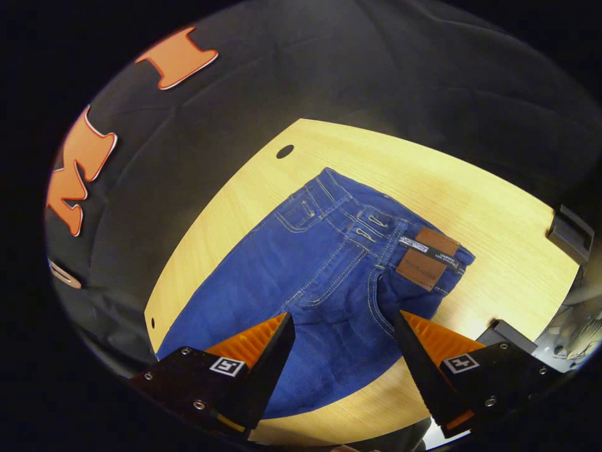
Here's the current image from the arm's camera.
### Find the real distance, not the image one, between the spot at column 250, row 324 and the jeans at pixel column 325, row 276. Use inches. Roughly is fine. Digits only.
6

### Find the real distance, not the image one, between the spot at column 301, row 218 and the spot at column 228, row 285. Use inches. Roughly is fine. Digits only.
8

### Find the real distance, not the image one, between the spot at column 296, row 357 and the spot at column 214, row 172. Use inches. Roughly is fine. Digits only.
22

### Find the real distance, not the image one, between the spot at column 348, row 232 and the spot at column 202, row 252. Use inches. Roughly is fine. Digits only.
16

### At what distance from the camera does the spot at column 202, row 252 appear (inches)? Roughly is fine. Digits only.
19

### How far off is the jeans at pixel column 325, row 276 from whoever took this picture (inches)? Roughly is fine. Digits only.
9

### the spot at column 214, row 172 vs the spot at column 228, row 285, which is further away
spot at column 214, row 172

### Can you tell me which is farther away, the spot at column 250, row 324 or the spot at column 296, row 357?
spot at column 250, row 324

